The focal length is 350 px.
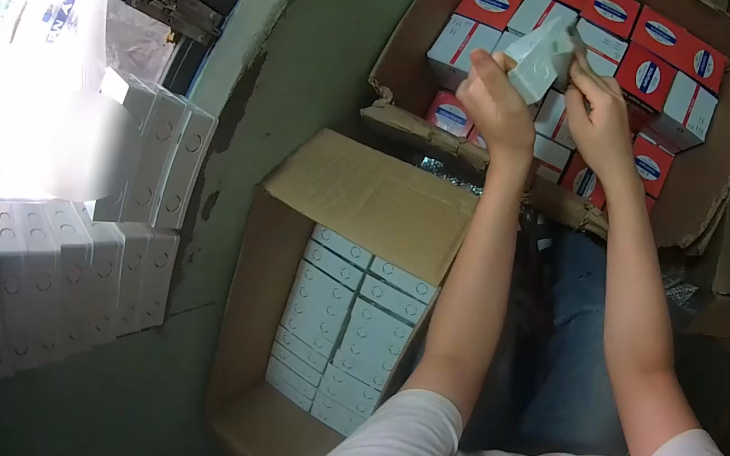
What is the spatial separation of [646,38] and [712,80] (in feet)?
0.60

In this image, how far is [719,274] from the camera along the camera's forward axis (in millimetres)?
407

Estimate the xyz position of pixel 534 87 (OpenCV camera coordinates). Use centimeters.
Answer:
(15.7, -13.6, 28.5)

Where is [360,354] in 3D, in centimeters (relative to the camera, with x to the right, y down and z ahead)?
(-1.7, 24.4, 64.7)

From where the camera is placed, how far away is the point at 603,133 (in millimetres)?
265

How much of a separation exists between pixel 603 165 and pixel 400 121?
336 millimetres

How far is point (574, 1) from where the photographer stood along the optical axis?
527mm

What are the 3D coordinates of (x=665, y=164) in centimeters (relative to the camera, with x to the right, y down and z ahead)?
(70.3, -15.2, 59.0)

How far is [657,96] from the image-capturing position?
0.47m

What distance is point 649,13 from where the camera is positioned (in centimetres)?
45.3

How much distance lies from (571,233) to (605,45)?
1.337ft

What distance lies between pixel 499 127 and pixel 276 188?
0.31 m

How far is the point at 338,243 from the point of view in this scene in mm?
654

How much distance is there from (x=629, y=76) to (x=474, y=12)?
355 mm

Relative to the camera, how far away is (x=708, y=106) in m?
0.42

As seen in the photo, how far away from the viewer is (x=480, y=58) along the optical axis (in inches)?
9.89

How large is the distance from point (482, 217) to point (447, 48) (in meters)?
0.47

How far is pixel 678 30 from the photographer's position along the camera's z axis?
0.43m
